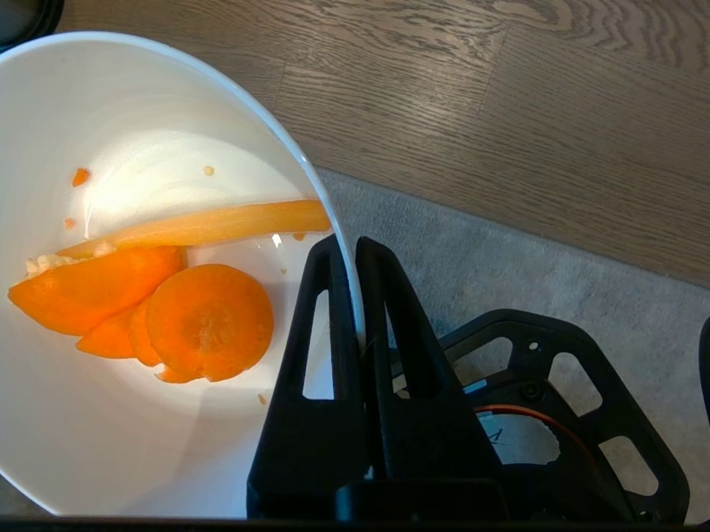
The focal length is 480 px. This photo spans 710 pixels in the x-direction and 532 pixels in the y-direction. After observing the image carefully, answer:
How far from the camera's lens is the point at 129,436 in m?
0.14

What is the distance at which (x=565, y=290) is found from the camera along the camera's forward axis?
2.515ft

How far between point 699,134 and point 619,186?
0.12 metres

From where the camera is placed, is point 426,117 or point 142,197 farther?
point 426,117

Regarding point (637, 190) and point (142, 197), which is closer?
point (142, 197)

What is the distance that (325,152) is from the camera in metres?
0.76

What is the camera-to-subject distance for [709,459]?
0.78m

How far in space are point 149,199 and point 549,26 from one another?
727 mm

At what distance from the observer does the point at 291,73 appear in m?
0.74

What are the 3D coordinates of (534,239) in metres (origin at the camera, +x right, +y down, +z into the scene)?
(0.273, -0.042, 0.756)

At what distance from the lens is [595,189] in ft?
2.42

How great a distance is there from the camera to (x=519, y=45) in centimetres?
70.8

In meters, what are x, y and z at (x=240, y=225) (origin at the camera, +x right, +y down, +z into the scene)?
(-0.032, -0.011, 0.132)

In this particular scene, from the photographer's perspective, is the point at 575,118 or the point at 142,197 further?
the point at 575,118

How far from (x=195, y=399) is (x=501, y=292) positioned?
68.5cm

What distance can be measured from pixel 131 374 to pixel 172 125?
3.18 inches

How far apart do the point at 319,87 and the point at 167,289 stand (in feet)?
2.22

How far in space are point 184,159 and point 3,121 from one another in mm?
46

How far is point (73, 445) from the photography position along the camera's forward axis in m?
0.13

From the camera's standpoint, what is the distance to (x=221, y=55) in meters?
0.75

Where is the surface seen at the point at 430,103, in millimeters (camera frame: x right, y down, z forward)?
(113, -247, 734)
